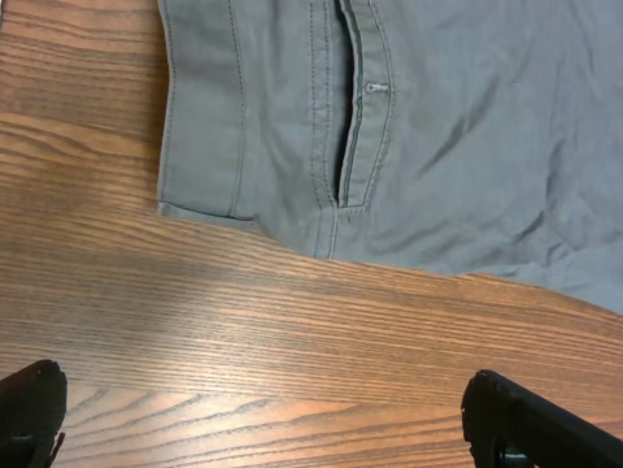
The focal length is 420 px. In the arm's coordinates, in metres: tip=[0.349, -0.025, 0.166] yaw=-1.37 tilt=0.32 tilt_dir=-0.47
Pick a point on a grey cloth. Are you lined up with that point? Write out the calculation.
Grey cloth: at (438, 135)
Going straight down, the gripper lands at: (209, 232)
Gap right in the picture ≈ 0.151 m
Gap up in the picture ≈ 0.062 m
Picture right, in the arm's axes = (cos(yaw), sin(yaw)) = (cos(-1.37), sin(-1.37)) = (0.199, -0.980)
Picture up, in the arm's axes = (-sin(yaw), cos(yaw)) = (0.980, 0.199)
Move = gap right · picture right + gap up · picture up = 0.151 · (0.199, -0.980) + 0.062 · (0.980, 0.199) = (0.091, -0.136) m
Goal = tip + move = (0.349, -0.025) + (0.091, -0.136) = (0.440, -0.161) m
Length of the move = √(0.091² + (-0.136)²) = 0.164 m
Lined up (within 0.02 m)? 0.164 ≥ 0.02, so no
